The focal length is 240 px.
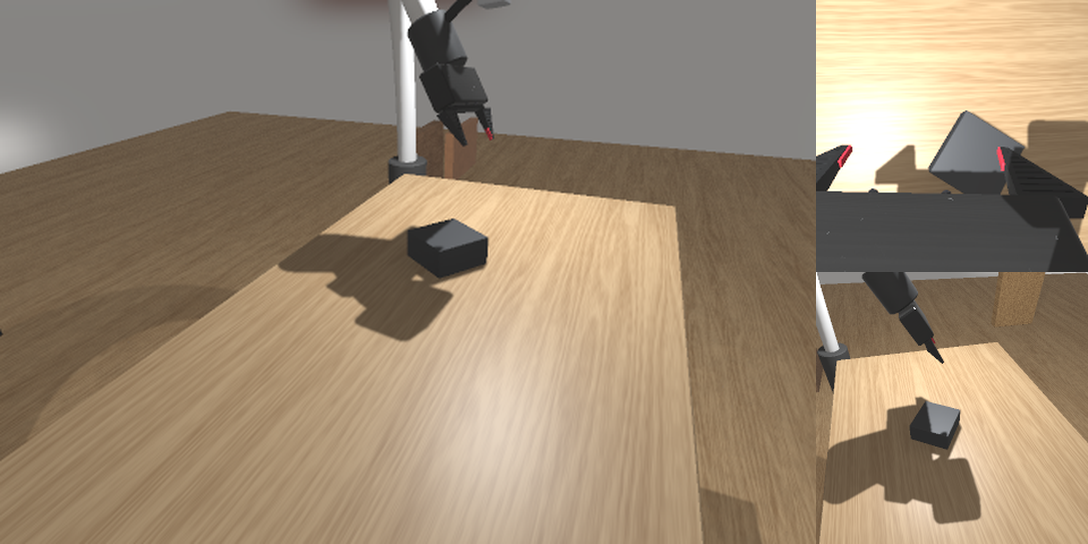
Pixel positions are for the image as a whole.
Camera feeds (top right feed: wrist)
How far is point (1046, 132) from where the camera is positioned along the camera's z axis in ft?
1.173

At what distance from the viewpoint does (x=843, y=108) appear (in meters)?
0.318

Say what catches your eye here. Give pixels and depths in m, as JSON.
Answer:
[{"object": "box", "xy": [972, 156], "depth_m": 0.298}]

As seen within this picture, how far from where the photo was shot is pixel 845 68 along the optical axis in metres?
0.317

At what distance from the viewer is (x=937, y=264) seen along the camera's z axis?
0.087m
